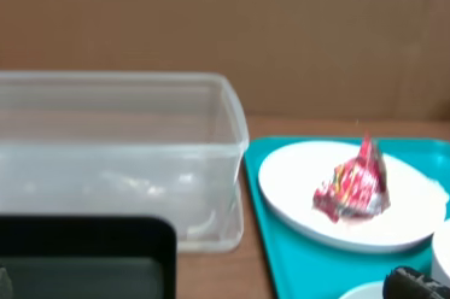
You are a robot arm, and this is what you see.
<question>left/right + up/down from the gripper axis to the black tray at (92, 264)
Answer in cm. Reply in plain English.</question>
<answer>The gripper should go 8.9cm to the left and 16.4cm down.</answer>
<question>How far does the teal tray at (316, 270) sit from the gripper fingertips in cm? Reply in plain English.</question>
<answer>Around 26.8cm to the teal tray at (316, 270).</answer>
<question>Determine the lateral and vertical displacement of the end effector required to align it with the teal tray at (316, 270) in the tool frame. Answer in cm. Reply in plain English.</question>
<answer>The in-plane displacement from the gripper axis to the teal tray at (316, 270) amounts to 10.1cm to the right and 17.1cm down.</answer>
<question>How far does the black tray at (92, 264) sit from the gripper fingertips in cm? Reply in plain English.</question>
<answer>Around 26.0cm to the black tray at (92, 264).</answer>
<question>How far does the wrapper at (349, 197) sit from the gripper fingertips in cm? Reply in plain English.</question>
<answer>Around 30.1cm to the wrapper at (349, 197).</answer>
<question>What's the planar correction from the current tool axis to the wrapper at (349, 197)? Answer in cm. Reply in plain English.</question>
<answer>The alignment correction needed for the wrapper at (349, 197) in the end effector's frame is 13.9cm to the right and 13.1cm down.</answer>
